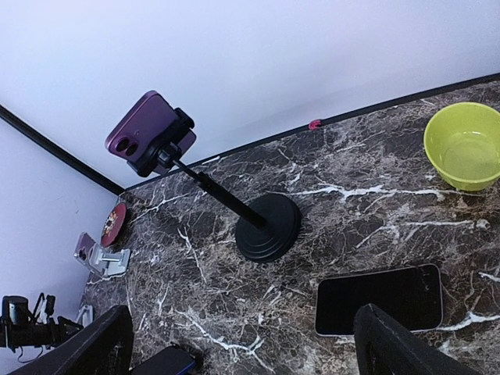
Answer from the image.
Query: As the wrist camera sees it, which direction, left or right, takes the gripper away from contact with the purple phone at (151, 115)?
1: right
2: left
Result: 1
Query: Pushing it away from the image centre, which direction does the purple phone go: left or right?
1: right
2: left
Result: 2
